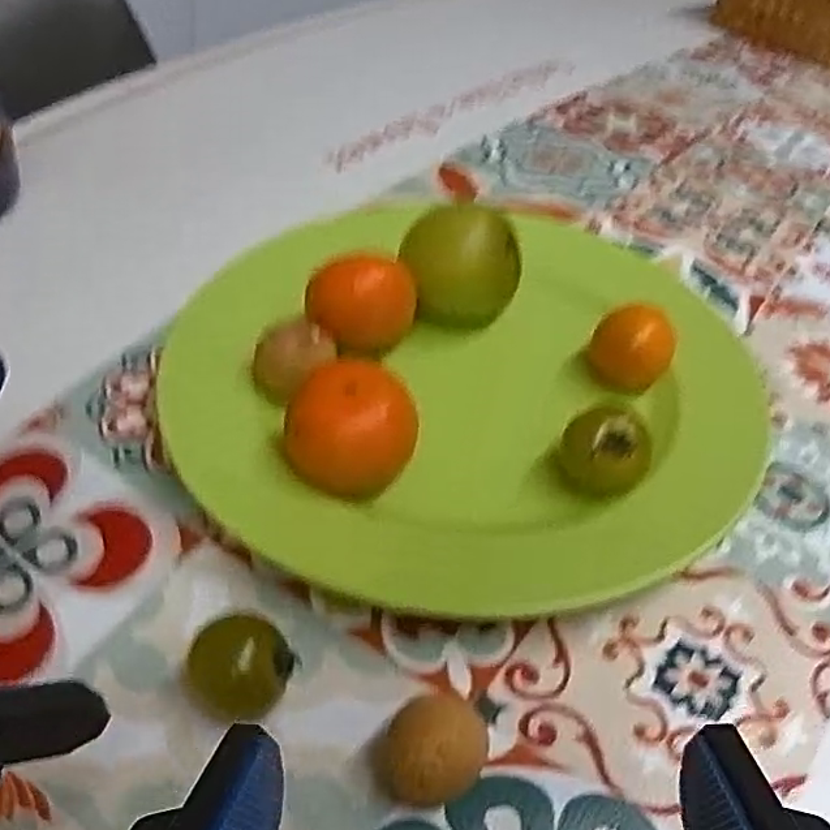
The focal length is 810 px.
(1) Seen from the camera, is the motion right or left when the hand shifts sideways from where the tan round fruit near [437, 744] is to where the green tomato near [241, 662] is?
Solution: left
(2) If the two objects switched spots, which would shift right in the camera's view, the tan round fruit near [437, 744] or the green tomato near [241, 662]?
Solution: the green tomato
